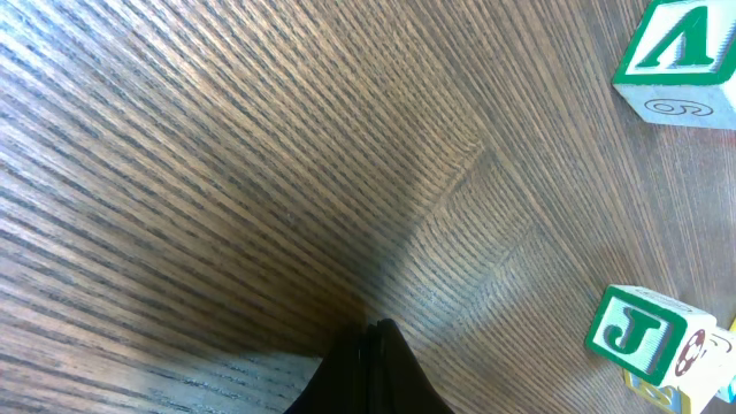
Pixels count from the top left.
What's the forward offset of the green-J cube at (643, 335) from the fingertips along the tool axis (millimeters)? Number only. 38
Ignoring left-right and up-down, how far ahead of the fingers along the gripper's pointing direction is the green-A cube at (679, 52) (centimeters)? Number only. 4.6
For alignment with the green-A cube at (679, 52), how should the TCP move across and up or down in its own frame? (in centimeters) 9.1 right, then 6.6 up
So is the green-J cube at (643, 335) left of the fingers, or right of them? right
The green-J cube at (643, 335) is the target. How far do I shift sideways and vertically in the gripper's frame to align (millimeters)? 108 right, then 37 down
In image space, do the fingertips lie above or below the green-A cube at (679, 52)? below
